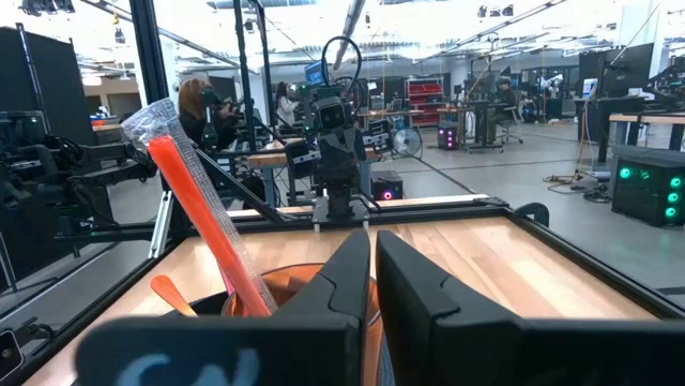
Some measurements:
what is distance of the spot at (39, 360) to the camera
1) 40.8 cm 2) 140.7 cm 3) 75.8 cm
1
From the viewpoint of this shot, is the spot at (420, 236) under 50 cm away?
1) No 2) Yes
1
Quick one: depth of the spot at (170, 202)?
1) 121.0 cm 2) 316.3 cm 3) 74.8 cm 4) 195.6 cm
3
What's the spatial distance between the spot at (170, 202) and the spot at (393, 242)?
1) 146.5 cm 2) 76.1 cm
2
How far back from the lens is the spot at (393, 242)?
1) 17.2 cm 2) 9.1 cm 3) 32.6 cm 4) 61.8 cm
2
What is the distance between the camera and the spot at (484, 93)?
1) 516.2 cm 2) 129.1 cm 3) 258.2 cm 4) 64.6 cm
1
